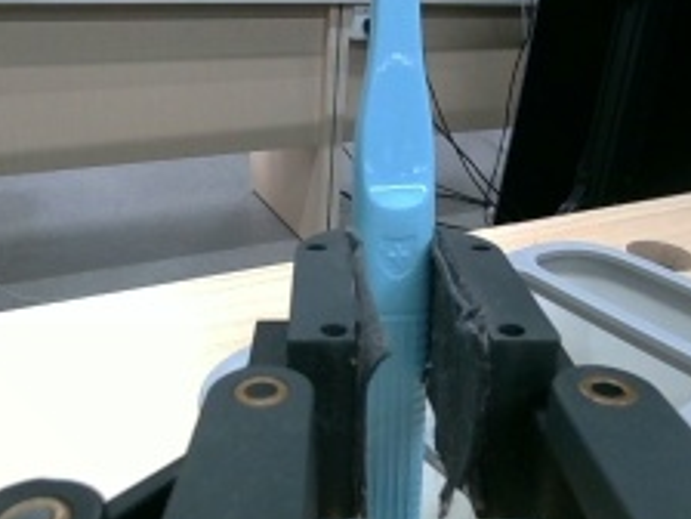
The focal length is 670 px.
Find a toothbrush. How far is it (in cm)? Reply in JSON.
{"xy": [390, 177], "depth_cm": 9.5}
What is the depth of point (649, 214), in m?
0.545
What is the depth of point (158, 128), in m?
1.452
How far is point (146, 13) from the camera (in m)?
1.338
